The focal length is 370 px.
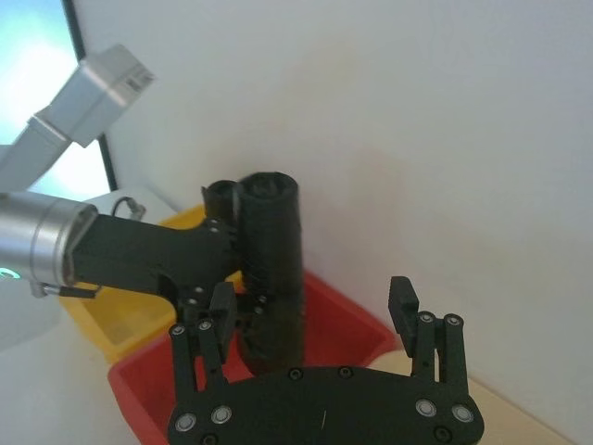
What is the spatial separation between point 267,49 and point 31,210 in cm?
27.9

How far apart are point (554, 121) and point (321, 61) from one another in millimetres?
204

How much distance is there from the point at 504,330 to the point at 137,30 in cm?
64.6

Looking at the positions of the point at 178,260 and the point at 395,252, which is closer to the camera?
the point at 178,260

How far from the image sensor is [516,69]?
237mm

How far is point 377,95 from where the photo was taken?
31.7 cm

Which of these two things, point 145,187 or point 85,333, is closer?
point 85,333

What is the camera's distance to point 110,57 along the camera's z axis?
0.173 meters

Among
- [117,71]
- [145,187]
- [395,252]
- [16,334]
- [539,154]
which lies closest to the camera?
[117,71]

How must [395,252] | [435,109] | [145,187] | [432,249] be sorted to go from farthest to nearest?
[145,187]
[395,252]
[432,249]
[435,109]

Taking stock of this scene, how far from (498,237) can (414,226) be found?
73 mm

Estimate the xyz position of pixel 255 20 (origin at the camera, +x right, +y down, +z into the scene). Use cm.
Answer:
(-4.6, -21.7, 38.9)

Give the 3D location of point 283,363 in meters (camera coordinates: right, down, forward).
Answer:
(-0.011, 0.107, 0.274)

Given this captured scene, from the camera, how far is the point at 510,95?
0.805ft

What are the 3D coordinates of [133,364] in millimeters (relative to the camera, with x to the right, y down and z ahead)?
(-159, 138, 350)

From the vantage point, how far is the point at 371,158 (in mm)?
345

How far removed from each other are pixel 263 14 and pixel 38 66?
64.0cm

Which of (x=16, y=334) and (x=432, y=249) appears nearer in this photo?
(x=432, y=249)

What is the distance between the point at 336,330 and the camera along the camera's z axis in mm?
440

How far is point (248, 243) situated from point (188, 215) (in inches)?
14.75

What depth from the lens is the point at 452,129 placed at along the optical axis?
280 mm

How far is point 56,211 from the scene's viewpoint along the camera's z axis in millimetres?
227

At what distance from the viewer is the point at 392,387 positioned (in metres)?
0.107
